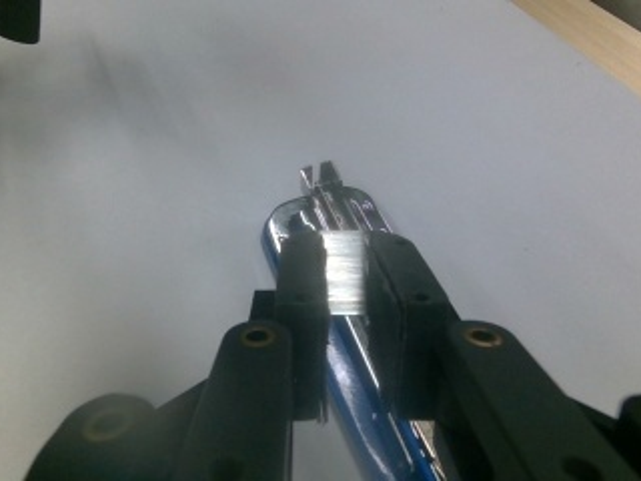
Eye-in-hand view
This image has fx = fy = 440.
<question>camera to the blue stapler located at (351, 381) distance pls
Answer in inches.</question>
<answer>6.5 in</answer>
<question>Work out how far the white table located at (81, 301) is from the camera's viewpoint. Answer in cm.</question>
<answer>19.4 cm</answer>
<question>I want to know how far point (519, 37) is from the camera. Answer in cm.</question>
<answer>32.5 cm</answer>
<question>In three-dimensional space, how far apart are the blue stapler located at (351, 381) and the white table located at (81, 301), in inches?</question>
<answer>5.0 in</answer>
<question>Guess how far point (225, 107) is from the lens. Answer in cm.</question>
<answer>27.5 cm</answer>
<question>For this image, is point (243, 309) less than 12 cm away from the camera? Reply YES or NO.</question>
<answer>NO</answer>
